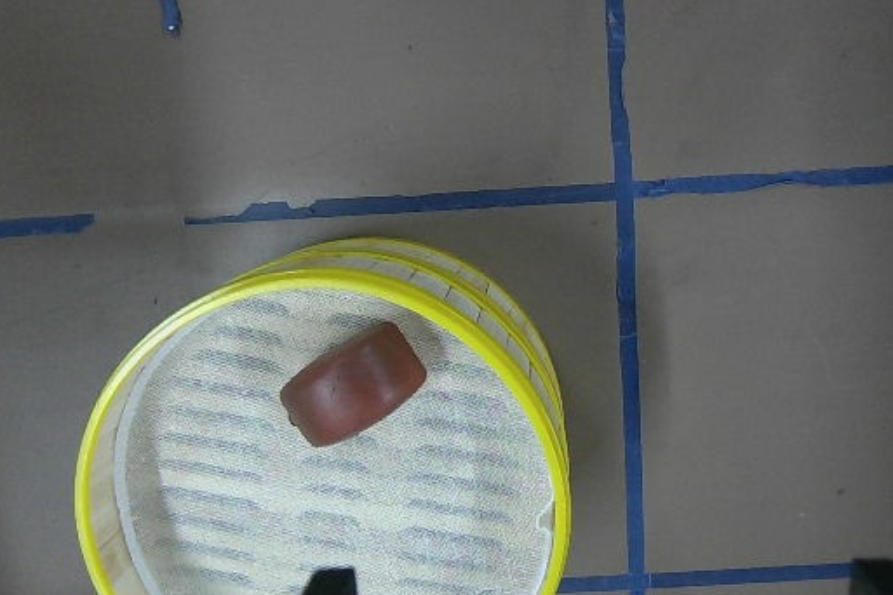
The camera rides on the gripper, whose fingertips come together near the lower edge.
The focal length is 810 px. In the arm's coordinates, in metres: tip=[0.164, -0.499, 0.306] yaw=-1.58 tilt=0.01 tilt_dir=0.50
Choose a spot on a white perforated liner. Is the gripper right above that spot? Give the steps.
White perforated liner: at (436, 500)
Spot straight below the gripper: (562, 334)
Error right in the picture ~ -0.065 m
Error up in the picture ~ -0.068 m
Picture right, in the arm's axes = (cos(yaw), sin(yaw)) = (cos(-1.58), sin(-1.58)) = (-0.009, -1.000)
Picture up, in the arm's axes = (-sin(yaw), cos(yaw)) = (1.000, -0.009)
Move = error right * picture right + error up * picture up = -0.065 * (-0.009, -1.000) + (-0.068) * (1.000, -0.009) = (-0.067, 0.066) m
Goal = tip + move = (0.164, -0.499) + (-0.067, 0.066) = (0.097, -0.433) m
Distance to move = sqrt((-0.067)**2 + 0.066**2) = 0.094 m
Lined up (within 0.02 m)? 0.094 >= 0.02, so no
